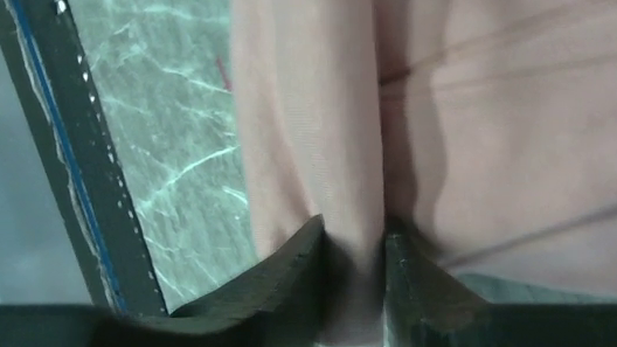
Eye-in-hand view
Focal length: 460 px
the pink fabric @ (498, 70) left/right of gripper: right
